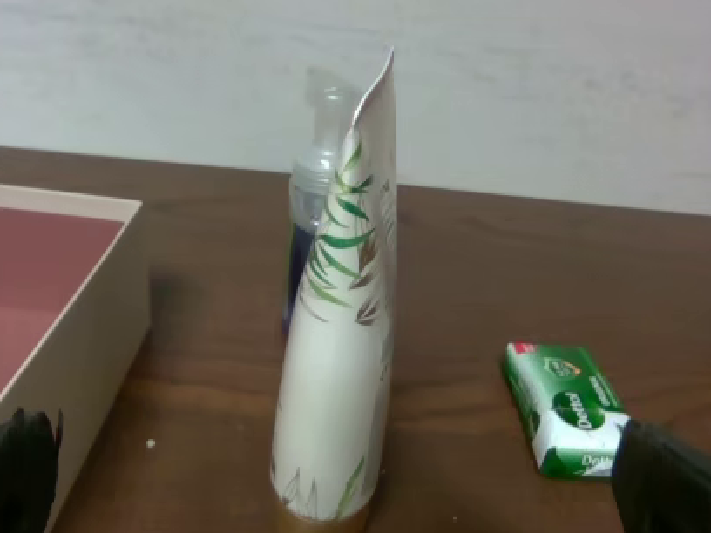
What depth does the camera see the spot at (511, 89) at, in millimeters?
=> 572 mm
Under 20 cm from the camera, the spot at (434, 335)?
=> No
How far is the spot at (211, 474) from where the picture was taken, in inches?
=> 11.3 in
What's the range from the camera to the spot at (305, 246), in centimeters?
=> 33.1 cm
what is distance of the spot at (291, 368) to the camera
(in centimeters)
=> 21.9 cm
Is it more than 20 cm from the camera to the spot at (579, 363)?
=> Yes
